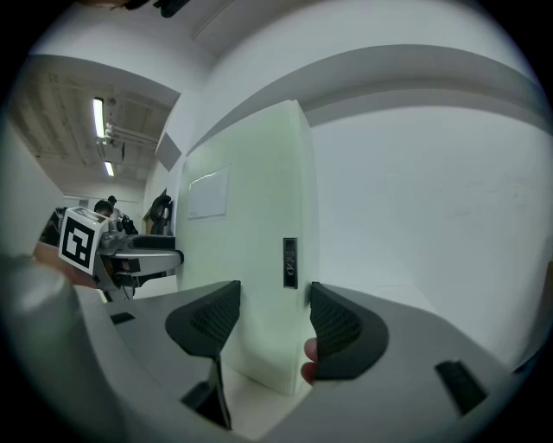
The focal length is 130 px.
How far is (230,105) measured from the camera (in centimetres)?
48.3

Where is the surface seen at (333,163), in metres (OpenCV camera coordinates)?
(0.190, -0.185, 0.393)

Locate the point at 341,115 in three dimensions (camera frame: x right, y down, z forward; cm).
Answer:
(23.7, -37.7, 37.2)

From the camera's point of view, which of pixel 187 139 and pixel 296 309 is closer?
pixel 296 309

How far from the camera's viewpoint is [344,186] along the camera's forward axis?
37.4 cm

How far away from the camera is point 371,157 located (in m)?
0.326

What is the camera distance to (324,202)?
1.340ft

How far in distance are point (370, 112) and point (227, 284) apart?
59.4cm

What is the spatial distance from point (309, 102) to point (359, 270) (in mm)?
669

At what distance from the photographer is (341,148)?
37.7 centimetres

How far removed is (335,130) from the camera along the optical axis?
387 mm

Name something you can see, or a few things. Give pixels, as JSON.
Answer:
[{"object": "slab", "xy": [251, 260]}, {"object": "small black tag", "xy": [291, 262]}]

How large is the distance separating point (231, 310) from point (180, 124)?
3.991 feet

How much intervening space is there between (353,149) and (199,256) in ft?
1.589

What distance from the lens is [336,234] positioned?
0.383 meters

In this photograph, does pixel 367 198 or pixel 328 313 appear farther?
pixel 367 198

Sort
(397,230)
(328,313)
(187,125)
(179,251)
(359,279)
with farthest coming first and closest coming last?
(187,125), (359,279), (397,230), (179,251), (328,313)

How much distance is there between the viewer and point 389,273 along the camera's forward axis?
0.289 m
